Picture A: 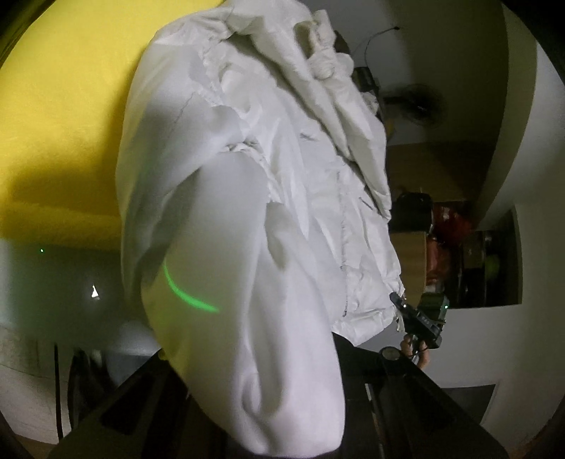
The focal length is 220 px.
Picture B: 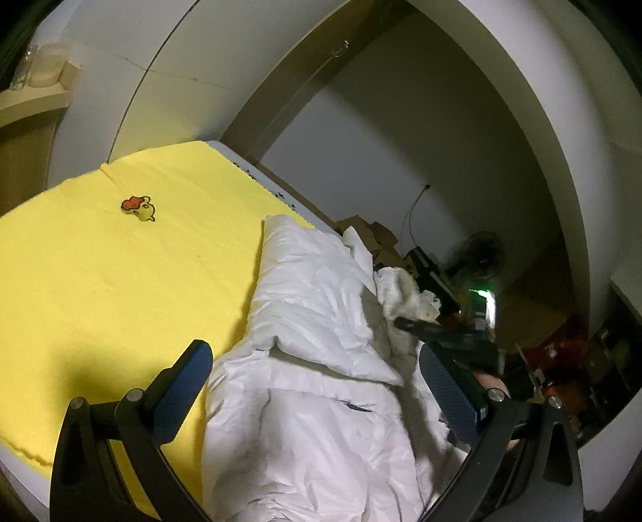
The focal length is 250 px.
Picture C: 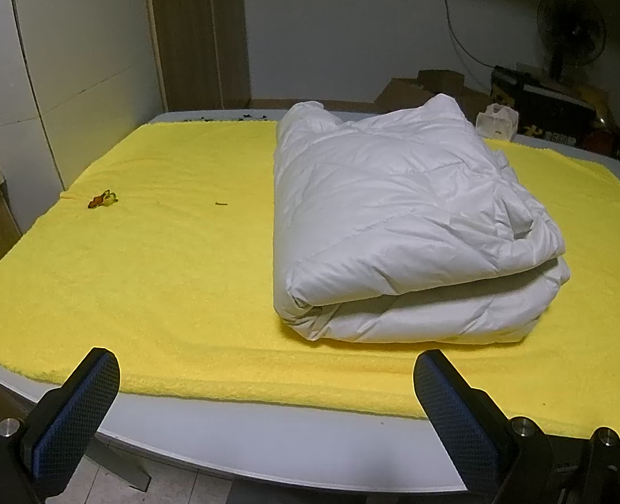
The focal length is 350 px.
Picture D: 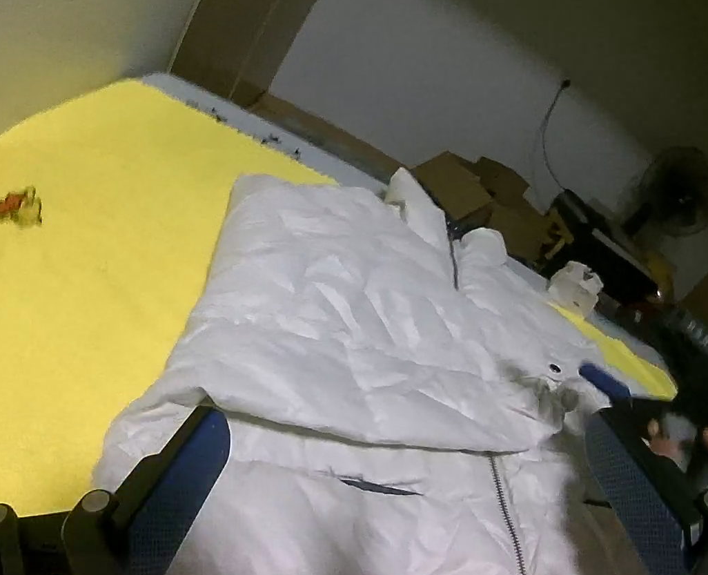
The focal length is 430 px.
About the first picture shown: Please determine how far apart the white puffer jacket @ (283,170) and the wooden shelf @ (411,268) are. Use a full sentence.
Taking depth into account, the white puffer jacket @ (283,170) and the wooden shelf @ (411,268) are 6.2 ft apart.
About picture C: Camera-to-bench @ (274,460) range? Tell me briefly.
The depth of the bench @ (274,460) is 0.8 ft.
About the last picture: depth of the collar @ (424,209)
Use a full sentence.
Along the camera's viewing axis, the collar @ (424,209) is 2.0 ft out.
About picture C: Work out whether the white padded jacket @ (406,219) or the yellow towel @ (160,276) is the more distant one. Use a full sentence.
Of the white padded jacket @ (406,219) and the yellow towel @ (160,276), the more remote from the camera is the yellow towel.
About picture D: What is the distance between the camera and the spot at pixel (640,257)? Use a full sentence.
Along the camera's viewing axis, the spot at pixel (640,257) is 5.6 ft out.
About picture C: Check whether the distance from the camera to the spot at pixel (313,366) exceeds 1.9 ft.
No
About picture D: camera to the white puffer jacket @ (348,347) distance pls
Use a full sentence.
The distance between the lens and the white puffer jacket @ (348,347) is 1.1 ft.
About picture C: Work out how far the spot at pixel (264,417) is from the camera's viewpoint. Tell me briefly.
The depth of the spot at pixel (264,417) is 0.9 ft.
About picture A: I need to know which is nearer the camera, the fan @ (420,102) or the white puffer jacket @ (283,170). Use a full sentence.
From the camera's viewpoint, the closer of the fan @ (420,102) and the white puffer jacket @ (283,170) is the white puffer jacket.
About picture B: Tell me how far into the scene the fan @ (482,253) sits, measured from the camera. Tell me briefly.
Measured from the camera, the fan @ (482,253) is 5.6 ft away.
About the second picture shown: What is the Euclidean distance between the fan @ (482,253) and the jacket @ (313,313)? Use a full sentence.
The distance of the fan @ (482,253) from the jacket @ (313,313) is about 6.4 ft.
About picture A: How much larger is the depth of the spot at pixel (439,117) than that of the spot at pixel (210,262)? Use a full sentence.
Subtracting the depth of the spot at pixel (210,262) from that of the spot at pixel (439,117) gives 4.2 ft.
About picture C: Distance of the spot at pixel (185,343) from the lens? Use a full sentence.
In camera coordinates, the spot at pixel (185,343) has a depth of 1.0 ft.
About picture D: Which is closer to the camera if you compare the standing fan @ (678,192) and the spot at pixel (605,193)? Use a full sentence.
Between the spot at pixel (605,193) and the standing fan @ (678,192), the nearer to the camera turns out to be the standing fan @ (678,192).
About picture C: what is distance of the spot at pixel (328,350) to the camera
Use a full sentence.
From the lens, the spot at pixel (328,350) is about 1.1 ft away.
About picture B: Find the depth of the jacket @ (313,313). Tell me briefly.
The jacket @ (313,313) sits 1.0 ft from the camera.
